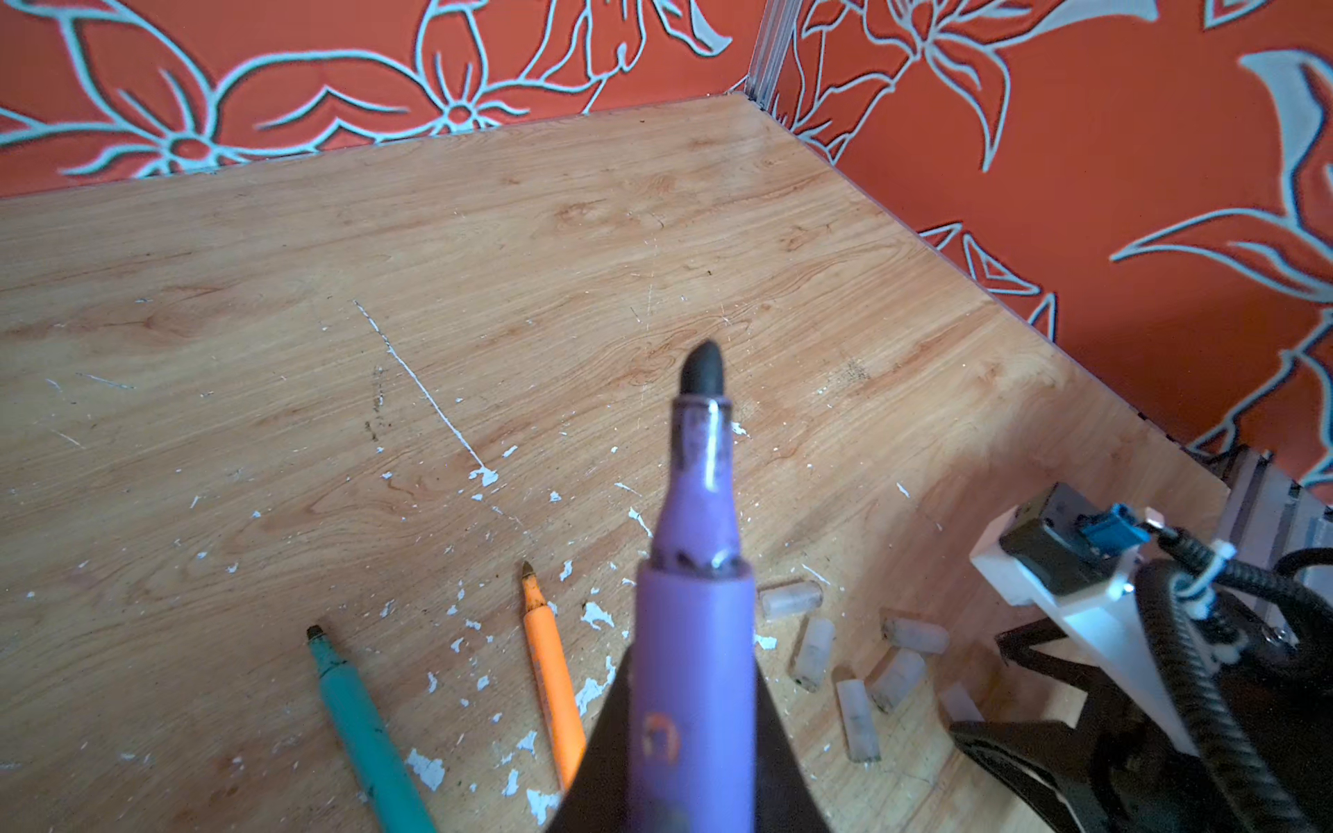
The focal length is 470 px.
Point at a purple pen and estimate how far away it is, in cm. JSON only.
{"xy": [691, 684], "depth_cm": 5.1}
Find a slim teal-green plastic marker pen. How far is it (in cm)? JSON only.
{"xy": [386, 782], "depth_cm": 20.1}
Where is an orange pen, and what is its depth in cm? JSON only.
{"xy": [539, 620], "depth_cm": 24.7}
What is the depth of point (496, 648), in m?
0.248
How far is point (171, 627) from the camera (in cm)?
22.6
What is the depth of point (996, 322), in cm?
50.1
